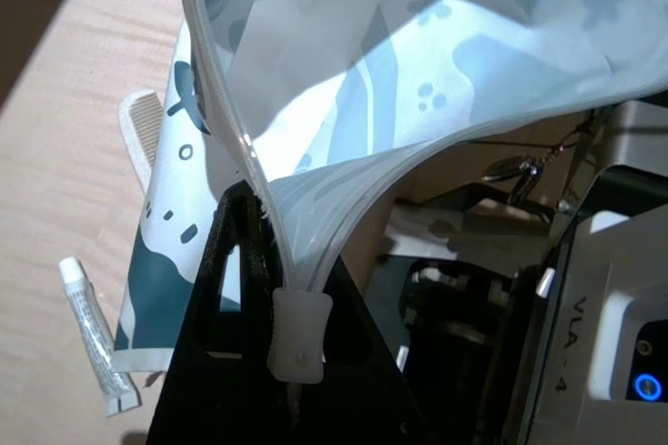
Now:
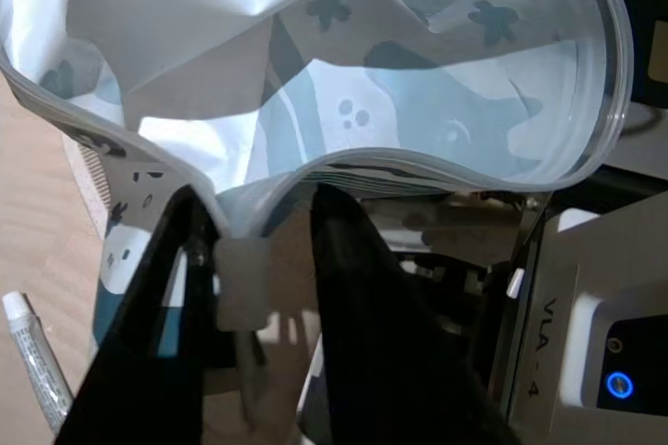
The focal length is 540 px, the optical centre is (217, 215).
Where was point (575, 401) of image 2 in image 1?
[604, 396]
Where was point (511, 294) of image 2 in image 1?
[541, 293]
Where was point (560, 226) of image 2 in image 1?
[592, 228]
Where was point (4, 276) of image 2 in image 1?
[61, 244]
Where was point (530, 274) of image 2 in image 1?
[560, 274]
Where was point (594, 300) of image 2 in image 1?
[625, 300]
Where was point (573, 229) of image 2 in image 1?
[604, 231]
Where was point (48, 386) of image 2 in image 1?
[100, 346]
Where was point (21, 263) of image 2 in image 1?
[76, 233]
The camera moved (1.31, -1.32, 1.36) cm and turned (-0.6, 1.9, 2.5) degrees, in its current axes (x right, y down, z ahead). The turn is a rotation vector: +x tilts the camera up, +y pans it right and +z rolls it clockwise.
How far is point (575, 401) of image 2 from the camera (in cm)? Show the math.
In image 1: (604, 396)
Lens distortion: small
With the camera's turn undone = (604, 396) rotated by (0.6, -1.9, -2.5) degrees = (583, 369)
Disparity in y = 369 - 401 = -32 px
Pixels from centre = 369 - 215 = 154 px
Depth = (focal length * move down - pixels from centre * move ahead) / disparity = (540 * (-1.32) - 154 * 1.36) / (-32) = (-712.8 - 209.44) / (-32) = -922.24 / (-32) = 28.8 cm
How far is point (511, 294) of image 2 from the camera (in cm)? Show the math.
In image 1: (541, 293)
Lens distortion: small
With the camera's turn undone = (541, 293) rotated by (0.6, -1.9, -2.5) degrees = (520, 272)
Disparity in y = 272 - 294 = -22 px
Pixels from centre = 272 - 215 = 57 px
Depth = (focal length * move down - pixels from centre * move ahead) / disparity = (540 * (-1.32) - 57 * 1.36) / (-22) = (-712.8 - 77.52) / (-22) = -790.32 / (-22) = 35.9 cm
